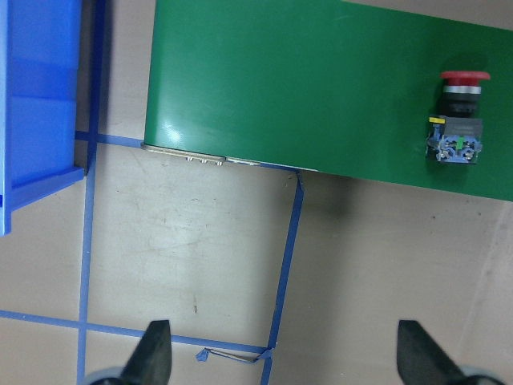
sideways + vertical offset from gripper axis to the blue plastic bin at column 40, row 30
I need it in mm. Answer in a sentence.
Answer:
The in-plane displacement from the gripper axis to the blue plastic bin at column 40, row 30 amounts to 199 mm to the left and 180 mm up.
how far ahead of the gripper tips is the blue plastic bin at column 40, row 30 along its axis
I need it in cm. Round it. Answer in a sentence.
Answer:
Measured along the approach axis, the fingertips are short of the blue plastic bin at column 40, row 30 by 17 cm.
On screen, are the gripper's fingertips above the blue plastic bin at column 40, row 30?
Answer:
No.
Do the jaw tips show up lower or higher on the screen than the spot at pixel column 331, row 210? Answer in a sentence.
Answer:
The jaw tips are lower in the camera image.
